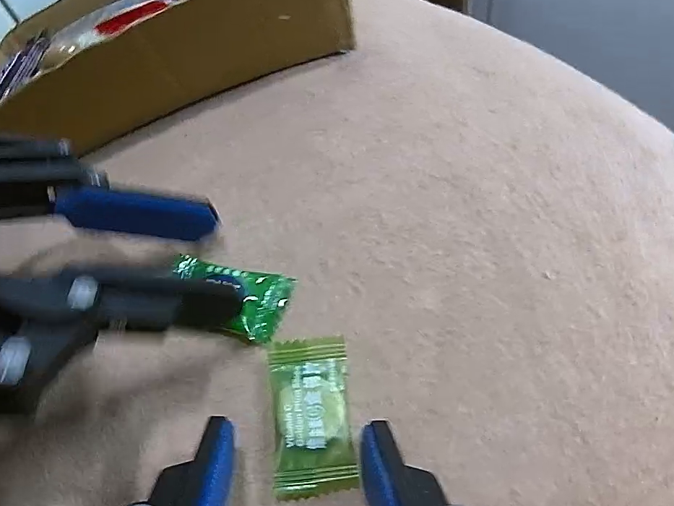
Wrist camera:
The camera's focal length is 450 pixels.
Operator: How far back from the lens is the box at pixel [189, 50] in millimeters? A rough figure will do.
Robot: Roughly 188 millimetres
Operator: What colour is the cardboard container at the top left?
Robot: The cardboard container is brown.
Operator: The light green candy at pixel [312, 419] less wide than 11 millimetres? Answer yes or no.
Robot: No
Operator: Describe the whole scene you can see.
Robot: Two small green wrapped packets lie on a pinkish-beige surface, one of them between the blue-tipped fingers at the bottom. Another black gripper-like device with a blue pad reaches in from the left, partly covering the other packet. A cardboard box with several items in it stands at the top left.
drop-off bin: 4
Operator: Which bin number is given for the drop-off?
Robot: Bin 4
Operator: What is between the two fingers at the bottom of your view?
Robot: A small wrapped packet with white printing is between the two fingers.
